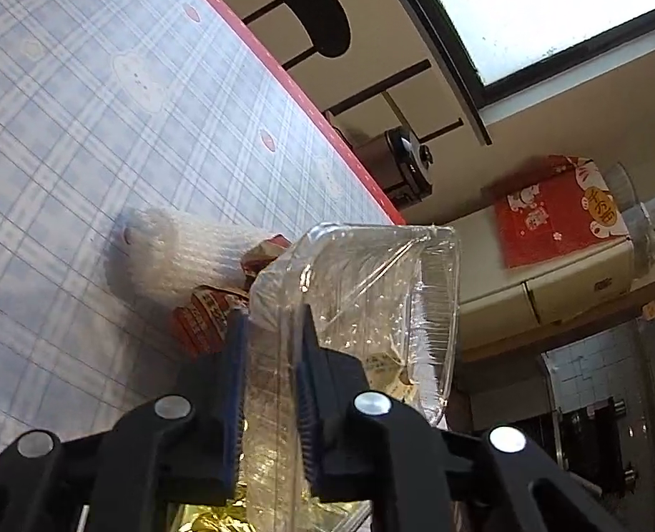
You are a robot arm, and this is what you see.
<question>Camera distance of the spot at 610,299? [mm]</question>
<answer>1847 millimetres</answer>
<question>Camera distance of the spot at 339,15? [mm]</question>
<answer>968 millimetres</answer>
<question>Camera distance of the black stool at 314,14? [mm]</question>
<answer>969 millimetres</answer>
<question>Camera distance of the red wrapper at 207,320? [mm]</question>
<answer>257 millimetres</answer>
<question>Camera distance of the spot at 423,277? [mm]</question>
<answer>180 millimetres</answer>
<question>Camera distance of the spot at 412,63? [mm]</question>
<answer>1468 millimetres</answer>
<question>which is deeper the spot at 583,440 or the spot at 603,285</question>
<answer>the spot at 583,440</answer>
